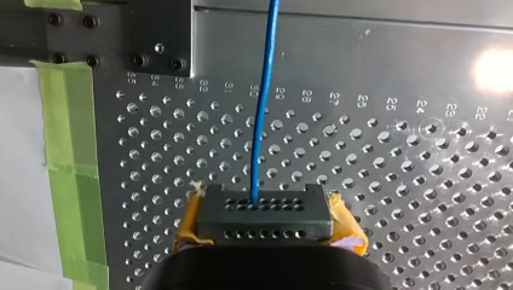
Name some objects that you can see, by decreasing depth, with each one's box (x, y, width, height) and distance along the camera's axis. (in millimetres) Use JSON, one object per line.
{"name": "white paper sheet", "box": [0, 68, 62, 208], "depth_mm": 364}
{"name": "green tape", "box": [33, 62, 76, 228], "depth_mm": 306}
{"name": "black metal bracket", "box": [0, 0, 48, 66], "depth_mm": 302}
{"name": "black screw", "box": [52, 52, 16, 12], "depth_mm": 296}
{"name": "black screw", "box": [86, 54, 14, 14], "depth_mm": 292}
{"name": "black screw", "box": [48, 13, 15, 14], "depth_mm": 289}
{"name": "black screw", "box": [82, 14, 17, 15], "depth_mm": 284}
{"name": "black screw", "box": [132, 54, 17, 14], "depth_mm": 280}
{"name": "black screw", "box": [171, 59, 15, 12], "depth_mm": 275}
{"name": "black metal bracket", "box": [129, 0, 63, 77], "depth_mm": 272}

